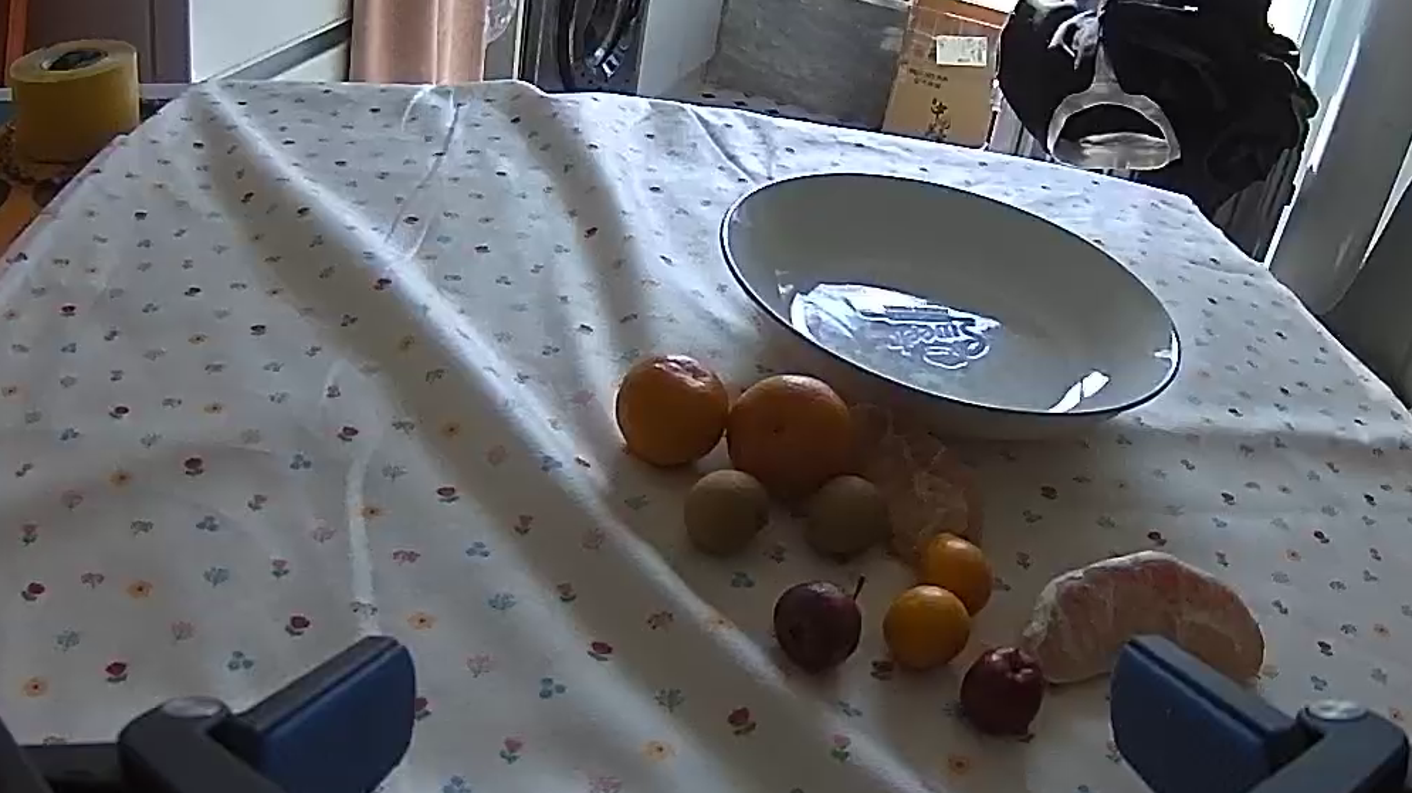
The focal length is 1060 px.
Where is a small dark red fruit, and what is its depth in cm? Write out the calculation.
Location: (1004, 687)
Edges: (981, 731), (1021, 651)
Span in the image = √((1021 − 981)² + (731 − 651)²) = 89 px
True span ≈ 2.6 cm
Depth = focal length × true span ÷ span in the image = 1060 × 2.6 ÷ 89 = 31.0 cm
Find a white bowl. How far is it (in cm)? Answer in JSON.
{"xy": [988, 315], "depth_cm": 50.2}
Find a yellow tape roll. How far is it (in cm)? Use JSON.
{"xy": [73, 91], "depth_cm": 47.7}
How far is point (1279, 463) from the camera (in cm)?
44.9
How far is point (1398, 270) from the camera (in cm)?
126.3
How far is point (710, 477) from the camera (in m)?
0.34
